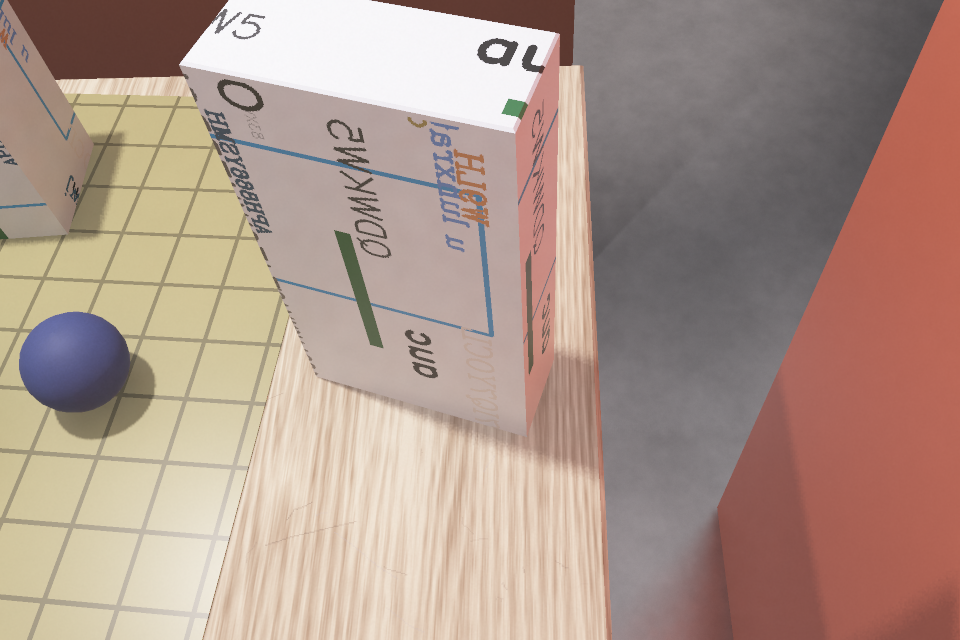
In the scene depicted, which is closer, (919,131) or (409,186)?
(409,186)

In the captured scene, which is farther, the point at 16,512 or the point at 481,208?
the point at 16,512

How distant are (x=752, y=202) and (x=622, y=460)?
17.47 inches

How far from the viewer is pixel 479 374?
306 mm

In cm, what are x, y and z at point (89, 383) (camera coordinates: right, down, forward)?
(-14.8, 2.4, 32.9)

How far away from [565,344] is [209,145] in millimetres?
210

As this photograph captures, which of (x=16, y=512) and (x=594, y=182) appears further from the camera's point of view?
(x=594, y=182)

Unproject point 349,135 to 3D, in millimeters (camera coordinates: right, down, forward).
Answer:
(-33, -47, 222)

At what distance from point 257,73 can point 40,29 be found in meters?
0.744

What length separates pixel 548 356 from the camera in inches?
13.26

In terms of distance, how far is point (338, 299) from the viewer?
0.296 meters

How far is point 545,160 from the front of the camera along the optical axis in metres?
0.241

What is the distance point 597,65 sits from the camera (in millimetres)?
1399

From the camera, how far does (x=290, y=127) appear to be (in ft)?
0.747

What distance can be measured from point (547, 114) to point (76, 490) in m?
0.235

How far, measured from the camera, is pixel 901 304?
18.81 inches

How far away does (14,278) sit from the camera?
1.293 feet

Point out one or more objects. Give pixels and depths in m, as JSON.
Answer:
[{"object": "box", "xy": [397, 191], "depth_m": 0.235}]
